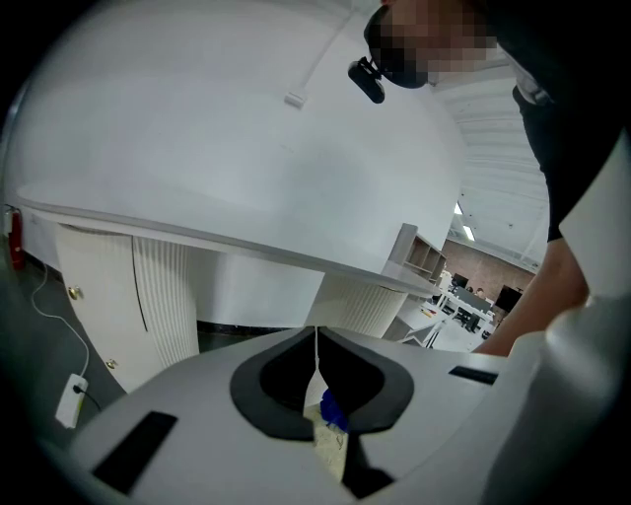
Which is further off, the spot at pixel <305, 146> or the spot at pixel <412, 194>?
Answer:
spot at pixel <412, 194>
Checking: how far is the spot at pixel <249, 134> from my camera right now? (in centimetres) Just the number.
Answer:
51.0
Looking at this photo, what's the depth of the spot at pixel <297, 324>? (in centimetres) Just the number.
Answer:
99.0
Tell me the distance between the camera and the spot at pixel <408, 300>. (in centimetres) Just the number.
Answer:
134.8
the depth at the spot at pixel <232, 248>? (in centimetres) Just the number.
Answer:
16.8
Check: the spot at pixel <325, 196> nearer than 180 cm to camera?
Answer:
Yep.
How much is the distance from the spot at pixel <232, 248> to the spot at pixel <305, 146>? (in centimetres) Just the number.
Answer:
67.9
